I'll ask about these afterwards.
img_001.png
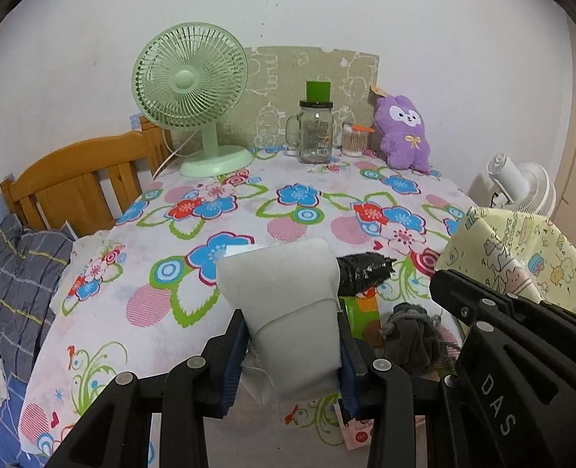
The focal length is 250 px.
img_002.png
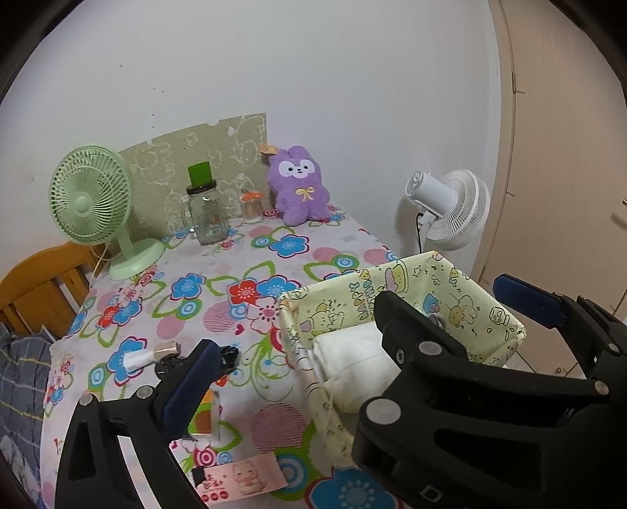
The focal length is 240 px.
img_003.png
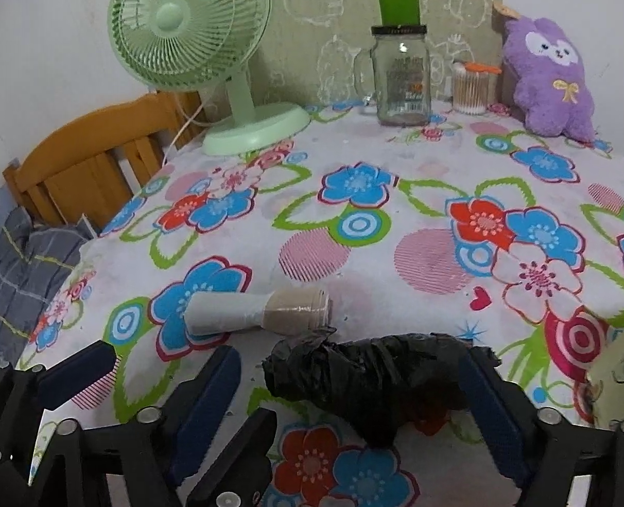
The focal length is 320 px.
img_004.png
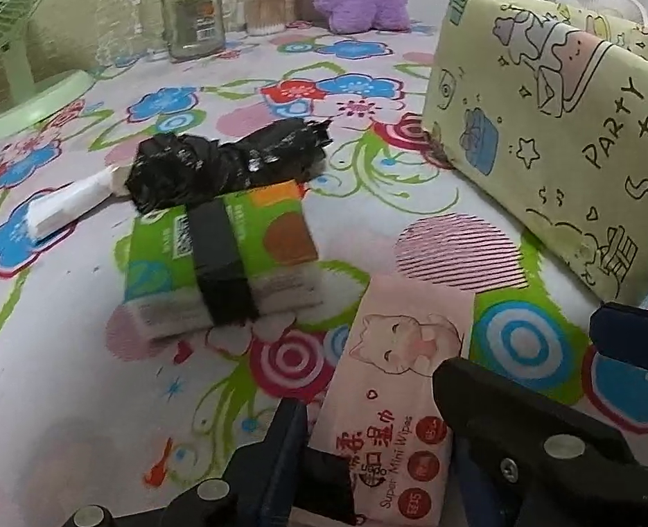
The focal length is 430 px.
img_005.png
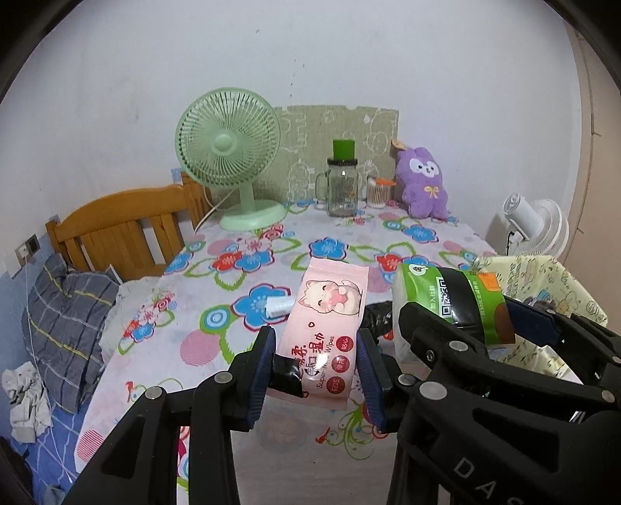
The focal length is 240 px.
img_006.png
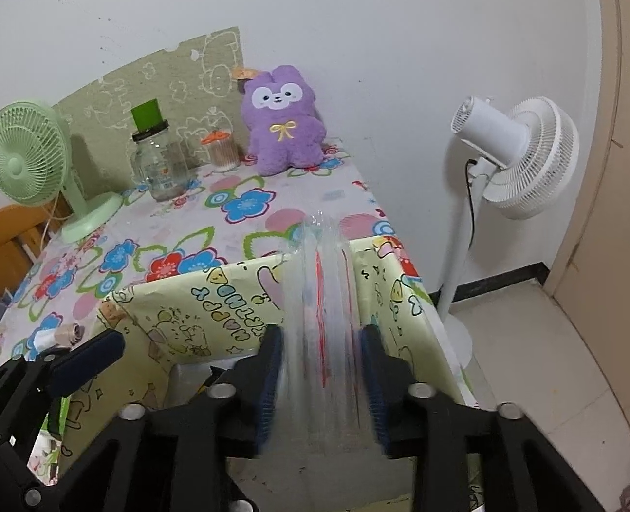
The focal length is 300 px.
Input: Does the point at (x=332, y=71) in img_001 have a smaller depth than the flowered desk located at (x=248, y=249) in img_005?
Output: no
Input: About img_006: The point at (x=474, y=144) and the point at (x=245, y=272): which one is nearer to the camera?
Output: the point at (x=245, y=272)
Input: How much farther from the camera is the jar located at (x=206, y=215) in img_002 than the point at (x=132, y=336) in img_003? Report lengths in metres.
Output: 0.275 m
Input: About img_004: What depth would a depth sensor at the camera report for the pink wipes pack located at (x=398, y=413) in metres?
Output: 0.112 m
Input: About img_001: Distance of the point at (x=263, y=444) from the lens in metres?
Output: 0.124 m
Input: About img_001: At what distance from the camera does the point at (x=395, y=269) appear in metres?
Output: 0.265 m
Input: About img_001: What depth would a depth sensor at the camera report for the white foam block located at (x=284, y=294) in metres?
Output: 0.106 m
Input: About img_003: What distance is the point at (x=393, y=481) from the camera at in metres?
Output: 0.112 m
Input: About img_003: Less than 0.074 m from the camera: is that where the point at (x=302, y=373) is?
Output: no
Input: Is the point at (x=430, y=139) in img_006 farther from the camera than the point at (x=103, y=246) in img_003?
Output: yes
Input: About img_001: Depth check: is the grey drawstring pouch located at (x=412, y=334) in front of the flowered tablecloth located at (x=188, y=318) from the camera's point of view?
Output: yes
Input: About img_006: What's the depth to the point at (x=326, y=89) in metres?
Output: 0.556 m
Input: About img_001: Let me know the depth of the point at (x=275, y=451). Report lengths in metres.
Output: 0.119 m
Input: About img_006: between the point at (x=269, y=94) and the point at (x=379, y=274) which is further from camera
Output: the point at (x=269, y=94)
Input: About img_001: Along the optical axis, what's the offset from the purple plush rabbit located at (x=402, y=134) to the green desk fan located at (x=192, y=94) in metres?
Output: -0.154 m
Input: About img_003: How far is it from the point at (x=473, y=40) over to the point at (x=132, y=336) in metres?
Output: 0.595 m
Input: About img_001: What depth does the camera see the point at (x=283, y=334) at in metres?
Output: 0.094 m
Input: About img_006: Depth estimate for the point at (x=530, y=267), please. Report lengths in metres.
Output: 1.053 m
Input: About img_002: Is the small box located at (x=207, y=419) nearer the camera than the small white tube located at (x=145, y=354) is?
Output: yes
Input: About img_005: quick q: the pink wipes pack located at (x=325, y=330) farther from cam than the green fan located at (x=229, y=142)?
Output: no
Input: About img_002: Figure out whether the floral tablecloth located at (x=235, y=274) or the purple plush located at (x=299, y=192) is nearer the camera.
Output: the floral tablecloth
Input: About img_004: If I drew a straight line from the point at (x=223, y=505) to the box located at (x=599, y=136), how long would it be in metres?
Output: 0.159 m
